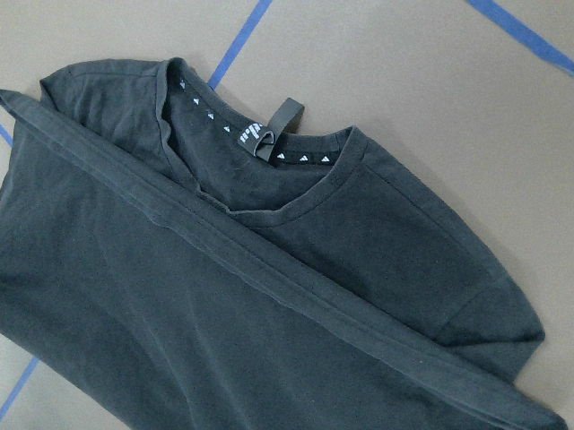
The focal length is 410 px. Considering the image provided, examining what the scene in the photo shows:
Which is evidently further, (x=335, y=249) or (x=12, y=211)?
(x=12, y=211)

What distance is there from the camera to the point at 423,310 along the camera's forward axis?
12.23 inches

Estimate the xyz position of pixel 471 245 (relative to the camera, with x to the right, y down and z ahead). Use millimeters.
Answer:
(130, 22, 294)

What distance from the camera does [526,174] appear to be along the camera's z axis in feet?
0.92

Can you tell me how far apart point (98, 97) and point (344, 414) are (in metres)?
0.38

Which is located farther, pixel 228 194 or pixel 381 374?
pixel 228 194

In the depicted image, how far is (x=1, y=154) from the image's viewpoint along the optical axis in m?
0.49

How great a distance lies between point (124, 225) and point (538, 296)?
366mm

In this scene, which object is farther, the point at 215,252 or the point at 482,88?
the point at 215,252

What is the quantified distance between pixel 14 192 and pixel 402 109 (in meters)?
0.44

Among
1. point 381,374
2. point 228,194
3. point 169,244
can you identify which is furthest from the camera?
point 169,244

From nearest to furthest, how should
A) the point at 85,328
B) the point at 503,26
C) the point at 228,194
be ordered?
the point at 503,26, the point at 228,194, the point at 85,328

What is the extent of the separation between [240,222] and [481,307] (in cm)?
20.1

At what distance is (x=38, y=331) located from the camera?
1.501ft

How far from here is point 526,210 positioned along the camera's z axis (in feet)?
0.93

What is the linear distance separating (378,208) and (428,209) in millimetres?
36

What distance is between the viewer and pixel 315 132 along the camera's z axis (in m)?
0.34

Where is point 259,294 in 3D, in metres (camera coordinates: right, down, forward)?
(-0.025, 0.070, 0.358)

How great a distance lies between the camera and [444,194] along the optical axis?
30.2 centimetres

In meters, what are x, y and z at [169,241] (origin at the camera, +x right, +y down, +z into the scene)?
(-0.113, 0.026, 0.394)

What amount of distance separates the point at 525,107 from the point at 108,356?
0.44 m

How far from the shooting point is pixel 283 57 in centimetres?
34.0

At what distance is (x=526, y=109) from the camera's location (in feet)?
0.90
